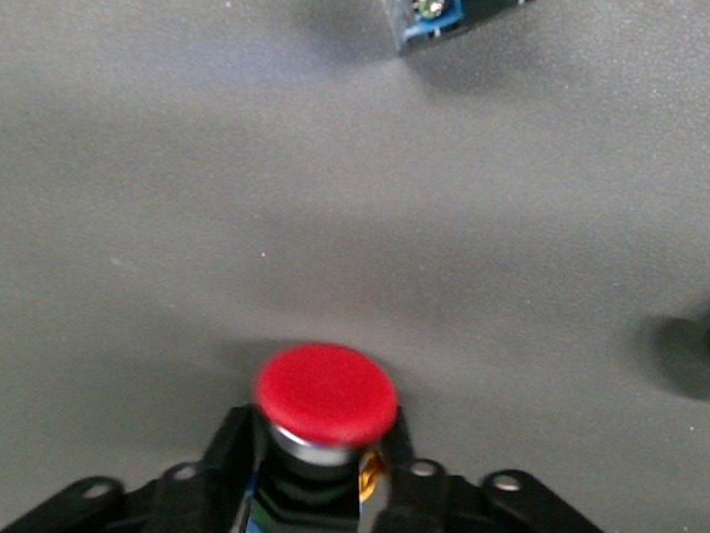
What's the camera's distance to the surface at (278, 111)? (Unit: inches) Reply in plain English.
The distance between the lens and the surface at (278, 111) is 4.9 inches.

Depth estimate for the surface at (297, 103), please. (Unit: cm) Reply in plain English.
In this image, the depth of the surface at (297, 103) is roughly 12.4 centimeters.

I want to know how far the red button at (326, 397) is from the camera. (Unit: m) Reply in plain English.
The range from the camera to the red button at (326, 397) is 0.131 meters.

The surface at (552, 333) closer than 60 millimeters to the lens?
no

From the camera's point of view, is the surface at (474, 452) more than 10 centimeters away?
yes

